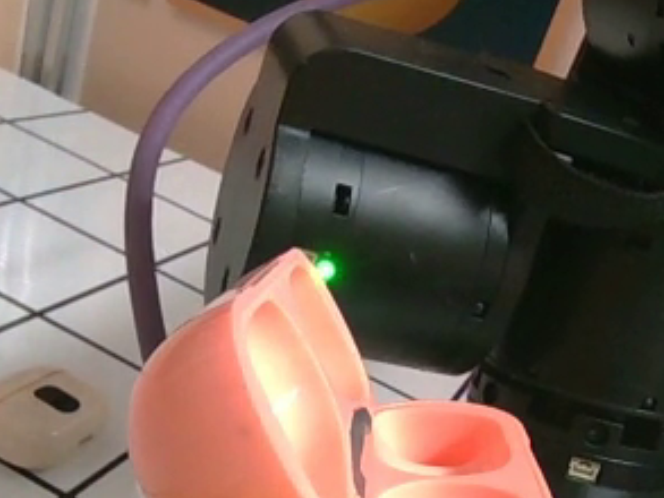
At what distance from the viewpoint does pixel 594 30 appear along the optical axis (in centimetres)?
22.1

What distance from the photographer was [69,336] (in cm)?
46.2

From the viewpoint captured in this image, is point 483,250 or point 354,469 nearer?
point 354,469

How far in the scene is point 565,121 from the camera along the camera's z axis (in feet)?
0.578

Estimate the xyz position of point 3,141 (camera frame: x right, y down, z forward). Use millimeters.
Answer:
(-231, -74, 670)

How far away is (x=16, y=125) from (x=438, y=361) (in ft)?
1.925

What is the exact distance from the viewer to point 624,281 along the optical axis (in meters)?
0.198

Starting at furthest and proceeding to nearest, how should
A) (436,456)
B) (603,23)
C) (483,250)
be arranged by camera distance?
(603,23)
(483,250)
(436,456)

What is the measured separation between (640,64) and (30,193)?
48.0cm

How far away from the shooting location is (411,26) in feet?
2.407

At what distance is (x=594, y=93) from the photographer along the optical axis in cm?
20.9

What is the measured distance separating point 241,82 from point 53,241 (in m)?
0.293

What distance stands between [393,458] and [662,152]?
0.119 meters

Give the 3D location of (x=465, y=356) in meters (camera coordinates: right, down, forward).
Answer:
(0.029, 0.023, 0.191)

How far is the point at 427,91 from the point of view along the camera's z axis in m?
0.176

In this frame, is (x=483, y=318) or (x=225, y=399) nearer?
(x=225, y=399)

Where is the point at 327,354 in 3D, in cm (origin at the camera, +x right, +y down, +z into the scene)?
(0.0, 1.0, 8.7)

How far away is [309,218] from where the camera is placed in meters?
0.173

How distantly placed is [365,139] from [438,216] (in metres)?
0.021

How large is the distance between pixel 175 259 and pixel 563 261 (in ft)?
1.337

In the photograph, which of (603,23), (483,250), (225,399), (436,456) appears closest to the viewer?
(225,399)

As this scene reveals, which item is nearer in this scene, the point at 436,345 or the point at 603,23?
the point at 436,345

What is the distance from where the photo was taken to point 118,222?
0.607 meters
